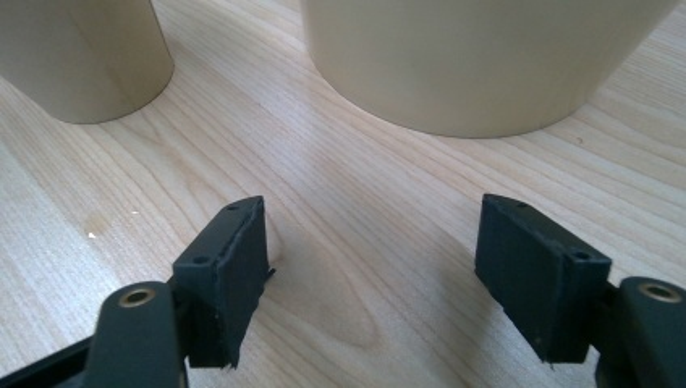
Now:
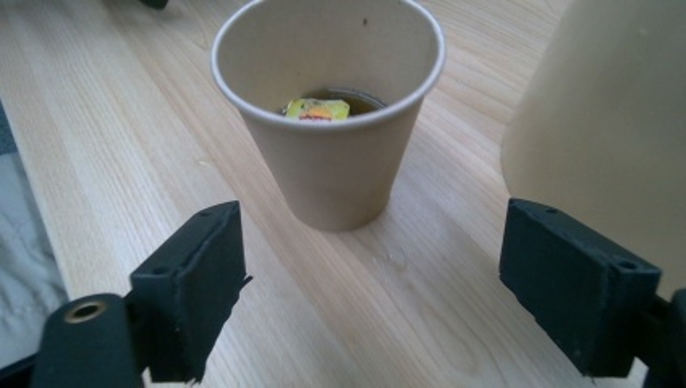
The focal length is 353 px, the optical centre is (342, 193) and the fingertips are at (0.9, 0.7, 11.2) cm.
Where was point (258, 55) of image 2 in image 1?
out of view
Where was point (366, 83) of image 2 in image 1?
out of view
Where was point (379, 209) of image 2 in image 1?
[154, 92]
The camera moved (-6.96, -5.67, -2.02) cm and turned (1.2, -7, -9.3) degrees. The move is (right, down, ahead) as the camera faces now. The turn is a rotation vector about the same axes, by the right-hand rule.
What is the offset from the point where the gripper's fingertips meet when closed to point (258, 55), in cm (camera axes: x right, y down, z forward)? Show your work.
Match in image 1: out of view, so can't triangulate
Estimated depth: about 13.0 cm
Right of the camera = (x - centre x) * depth / focal length = (258 - 342) * 13.0 / 353 = -3.1 cm
Down from the camera = (y - centre y) * depth / focal length = (55 - 193) * 13.0 / 353 = -5.1 cm
Offset = (right, down, depth) - fingertips = (-3.1, -5.1, 13.0) - (0.9, 0.7, 11.2) = (-4.0, -5.8, 1.8) cm
Between the fingers? no
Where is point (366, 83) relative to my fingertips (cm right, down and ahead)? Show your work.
Match in image 1: out of view, so can't triangulate
Estimated depth: about 15.5 cm
Right of the camera = (x - centre x) * depth / focal length = (366 - 342) * 15.5 / 353 = 1.1 cm
Down from the camera = (y - centre y) * depth / focal length = (83 - 193) * 15.5 / 353 = -4.8 cm
Offset = (right, down, depth) - fingertips = (1.1, -4.8, 15.5) - (0.9, 0.7, 11.2) = (0.2, -5.5, 4.3) cm
Between the fingers? no
